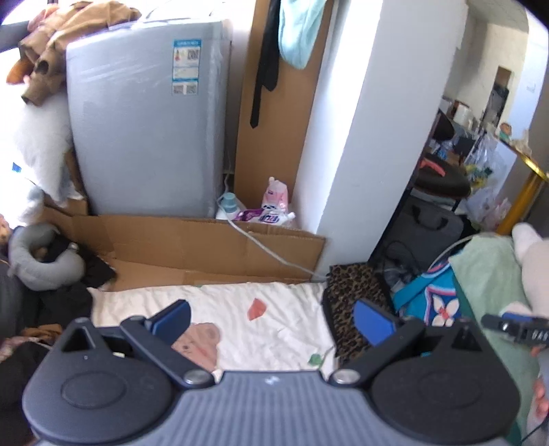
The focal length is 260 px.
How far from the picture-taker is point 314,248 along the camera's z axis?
786mm

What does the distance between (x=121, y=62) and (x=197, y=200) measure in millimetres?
482

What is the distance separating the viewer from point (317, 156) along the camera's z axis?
0.752 metres

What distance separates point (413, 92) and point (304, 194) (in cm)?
49.8

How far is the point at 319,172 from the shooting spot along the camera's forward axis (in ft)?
2.415

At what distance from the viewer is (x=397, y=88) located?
0.476m

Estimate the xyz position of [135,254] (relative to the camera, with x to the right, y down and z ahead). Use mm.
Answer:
(-499, 41, 835)

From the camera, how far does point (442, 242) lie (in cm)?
91.6

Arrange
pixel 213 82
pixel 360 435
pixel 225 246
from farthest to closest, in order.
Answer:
pixel 225 246, pixel 213 82, pixel 360 435

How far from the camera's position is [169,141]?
2.038 feet

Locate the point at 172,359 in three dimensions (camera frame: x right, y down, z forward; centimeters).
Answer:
(-3.0, 3.5, 6.7)

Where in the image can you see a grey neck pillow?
[41, 261]

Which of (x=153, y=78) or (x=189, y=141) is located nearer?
(x=153, y=78)

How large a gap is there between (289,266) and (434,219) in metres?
0.639

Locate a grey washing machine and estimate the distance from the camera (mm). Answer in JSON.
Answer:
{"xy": [148, 127], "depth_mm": 584}

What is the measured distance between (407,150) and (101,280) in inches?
38.26

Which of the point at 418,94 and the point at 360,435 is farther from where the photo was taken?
the point at 418,94

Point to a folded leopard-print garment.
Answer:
(353, 298)

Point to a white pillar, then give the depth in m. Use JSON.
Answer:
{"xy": [371, 113], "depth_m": 0.520}

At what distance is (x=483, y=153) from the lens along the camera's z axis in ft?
5.758

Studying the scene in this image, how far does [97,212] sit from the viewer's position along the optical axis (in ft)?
2.457
